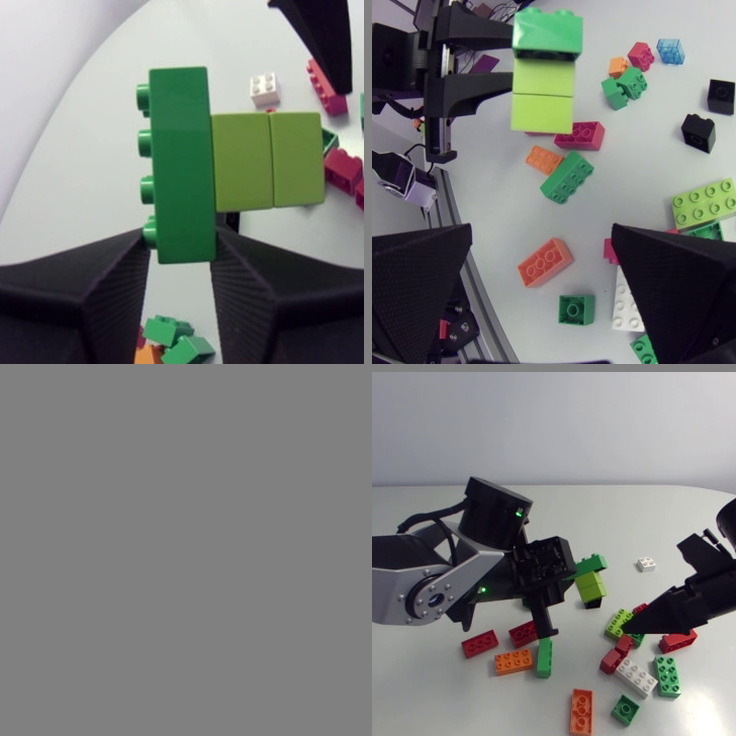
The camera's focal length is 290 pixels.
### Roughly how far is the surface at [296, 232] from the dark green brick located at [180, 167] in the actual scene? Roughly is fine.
18 cm

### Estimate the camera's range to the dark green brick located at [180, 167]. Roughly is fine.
10 cm

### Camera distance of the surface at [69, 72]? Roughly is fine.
73 cm

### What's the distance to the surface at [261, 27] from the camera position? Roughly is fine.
40 cm

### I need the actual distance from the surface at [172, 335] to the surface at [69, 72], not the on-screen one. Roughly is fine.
74 cm

